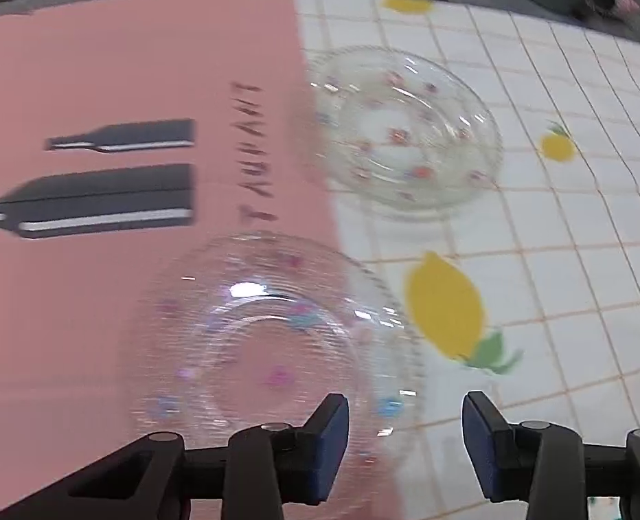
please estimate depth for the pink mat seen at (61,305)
I'd estimate 9.8 inches.
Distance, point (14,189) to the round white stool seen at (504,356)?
There isn't a round white stool in this view.
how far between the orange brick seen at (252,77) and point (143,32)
I can't tell, because I don't see any orange brick.
